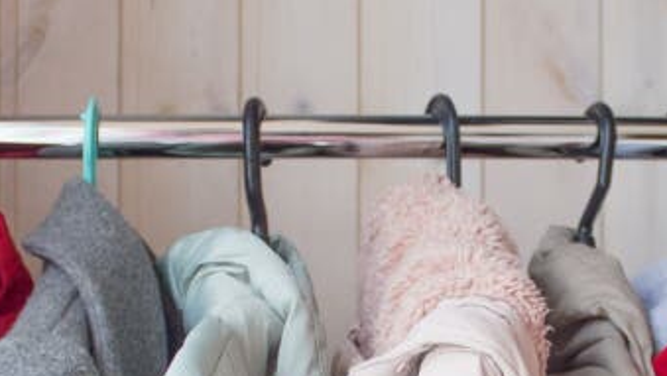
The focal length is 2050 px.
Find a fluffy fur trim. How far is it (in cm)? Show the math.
Pixel: (439, 264)
Edges: (361, 247), (544, 298)
Size in pixels = sqrt((544 - 361)^2 + (298 - 247)^2) = 190 px
Real size: about 9.8 cm
Distance from the camera = focal length * real size / size in pixels = 2050 * 9.8 / 190 = 105.7 cm
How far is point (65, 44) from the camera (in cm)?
145.5
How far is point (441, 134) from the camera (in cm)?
114.4
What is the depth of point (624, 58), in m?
1.489
